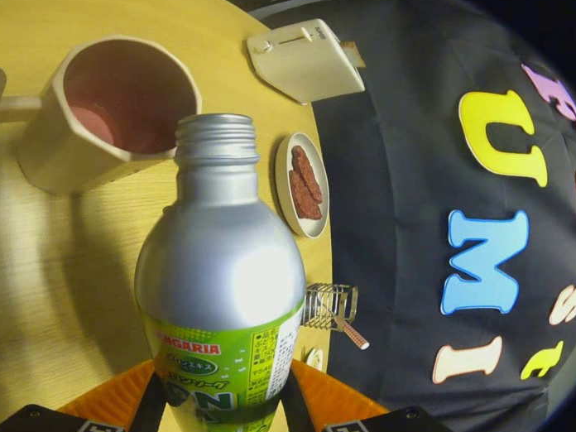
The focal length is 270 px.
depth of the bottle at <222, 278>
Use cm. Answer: about 7.2 cm
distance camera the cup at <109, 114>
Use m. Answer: about 0.179 m
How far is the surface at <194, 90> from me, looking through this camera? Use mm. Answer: about 153 mm
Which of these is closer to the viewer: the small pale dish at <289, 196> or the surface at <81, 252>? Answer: the surface at <81, 252>
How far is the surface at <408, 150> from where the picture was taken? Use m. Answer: about 0.692 m
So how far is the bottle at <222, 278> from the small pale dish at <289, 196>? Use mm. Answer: about 357 mm
